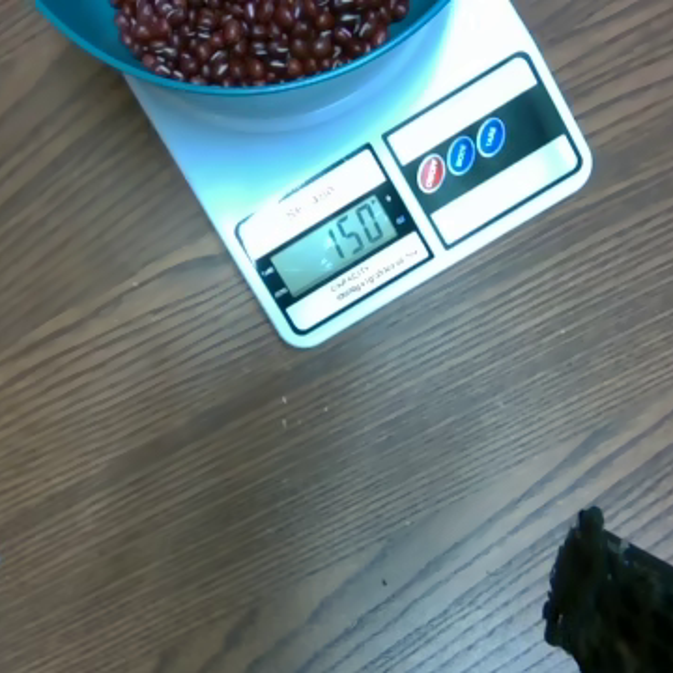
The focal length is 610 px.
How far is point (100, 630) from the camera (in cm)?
29.1
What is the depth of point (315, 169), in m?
0.254
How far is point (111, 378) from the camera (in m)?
0.286
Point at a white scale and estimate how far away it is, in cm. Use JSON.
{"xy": [359, 186], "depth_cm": 25.5}
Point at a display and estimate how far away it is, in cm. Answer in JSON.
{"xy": [343, 242], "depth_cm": 26.0}
